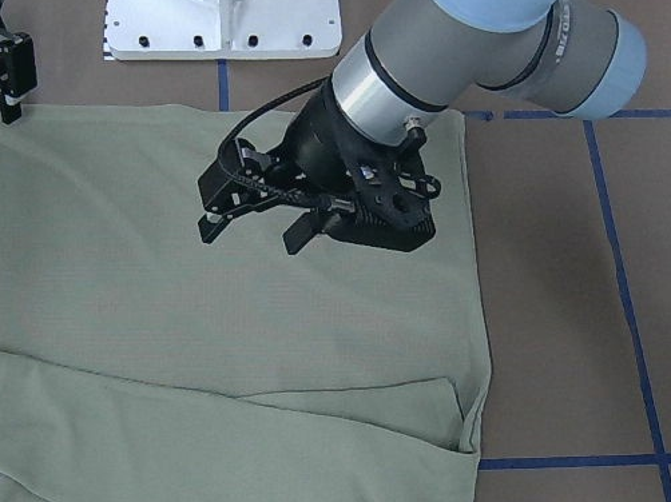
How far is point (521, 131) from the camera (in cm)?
101.1
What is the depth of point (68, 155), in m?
0.961
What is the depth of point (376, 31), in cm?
61.0
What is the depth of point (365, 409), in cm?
85.5
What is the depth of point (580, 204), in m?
0.973
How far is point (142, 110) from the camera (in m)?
0.988
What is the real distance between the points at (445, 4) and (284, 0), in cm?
54.3
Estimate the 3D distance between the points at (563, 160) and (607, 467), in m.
0.349
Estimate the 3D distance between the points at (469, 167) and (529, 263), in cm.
12.6
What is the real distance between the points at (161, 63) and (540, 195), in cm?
43.8
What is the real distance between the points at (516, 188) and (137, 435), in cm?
47.4
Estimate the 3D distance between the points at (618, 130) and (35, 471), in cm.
71.4
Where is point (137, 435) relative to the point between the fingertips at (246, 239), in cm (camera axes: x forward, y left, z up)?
4.9, 10.1, -17.1
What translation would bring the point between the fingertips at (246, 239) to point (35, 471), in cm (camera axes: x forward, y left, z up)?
2.5, 18.6, -20.1
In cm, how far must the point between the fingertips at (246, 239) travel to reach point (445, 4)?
28.5
